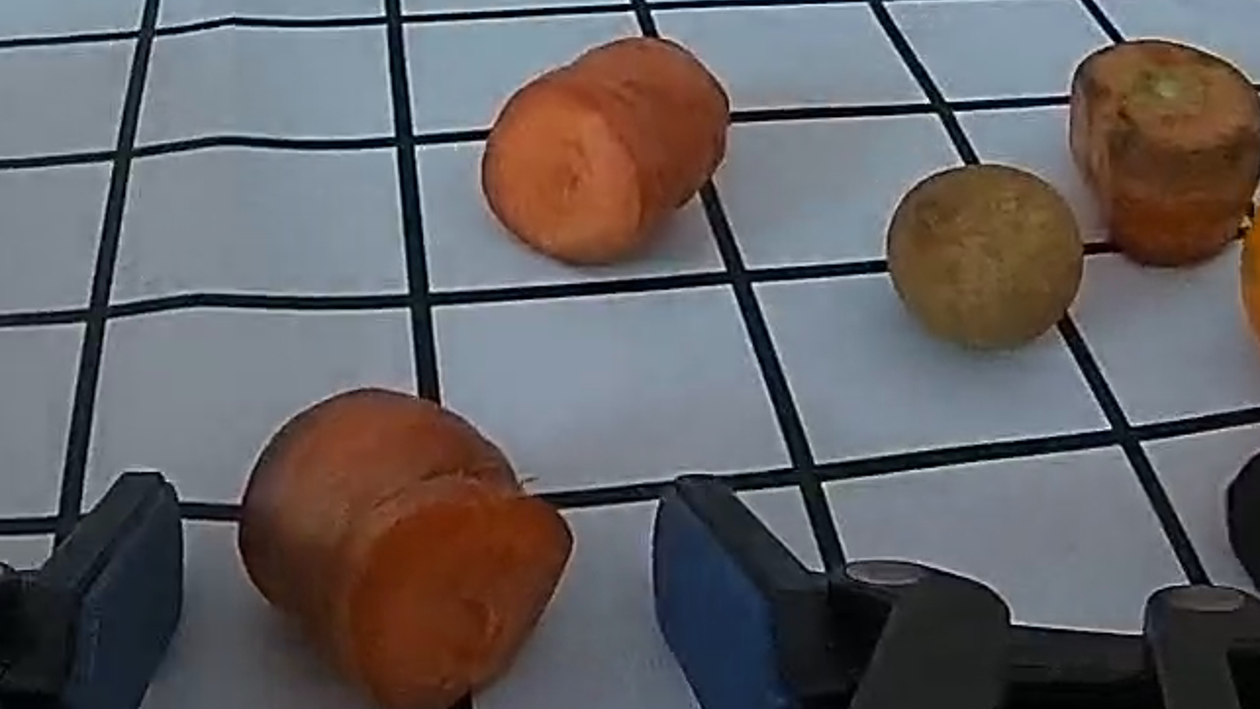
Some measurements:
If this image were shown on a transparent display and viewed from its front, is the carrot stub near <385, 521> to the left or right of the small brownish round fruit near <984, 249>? left
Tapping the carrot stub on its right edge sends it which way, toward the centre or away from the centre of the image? away from the centre
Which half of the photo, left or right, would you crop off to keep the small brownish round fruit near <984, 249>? left
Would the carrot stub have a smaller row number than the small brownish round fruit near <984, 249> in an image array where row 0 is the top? no
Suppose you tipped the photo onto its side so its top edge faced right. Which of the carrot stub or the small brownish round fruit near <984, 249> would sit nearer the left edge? the carrot stub
